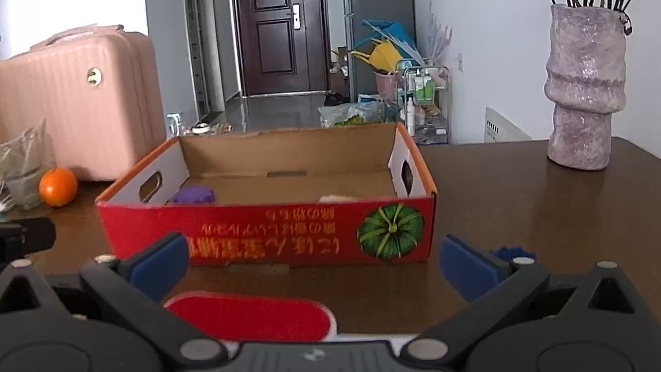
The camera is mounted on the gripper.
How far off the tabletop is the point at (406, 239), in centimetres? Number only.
2.9

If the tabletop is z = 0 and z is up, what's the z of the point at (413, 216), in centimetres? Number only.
5.3

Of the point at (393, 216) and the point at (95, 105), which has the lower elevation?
point at (393, 216)

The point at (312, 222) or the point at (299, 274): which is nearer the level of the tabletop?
point at (299, 274)

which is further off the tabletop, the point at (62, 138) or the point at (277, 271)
point at (62, 138)

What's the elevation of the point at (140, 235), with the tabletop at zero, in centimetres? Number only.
3.5

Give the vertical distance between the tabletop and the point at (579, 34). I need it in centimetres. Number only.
20.0

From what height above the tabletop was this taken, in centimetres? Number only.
21.7

